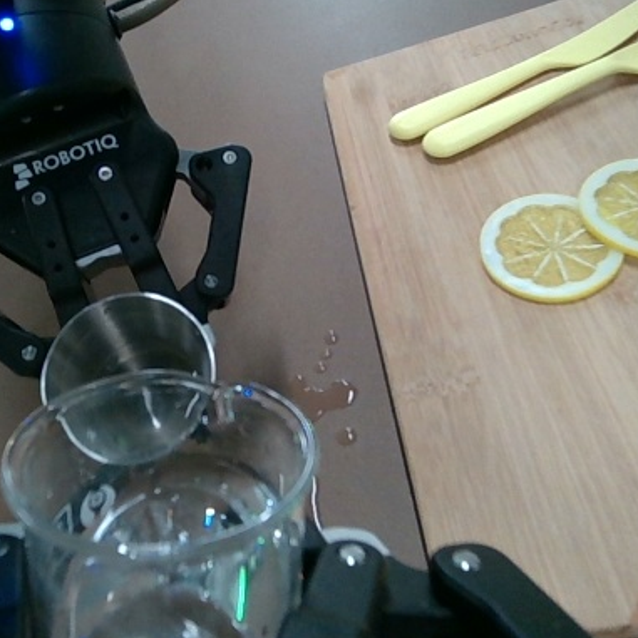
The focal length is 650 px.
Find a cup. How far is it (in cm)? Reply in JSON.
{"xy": [163, 518], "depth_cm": 12.9}
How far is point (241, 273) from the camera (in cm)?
36.3
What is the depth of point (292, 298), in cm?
33.9
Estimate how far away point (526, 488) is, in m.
0.23
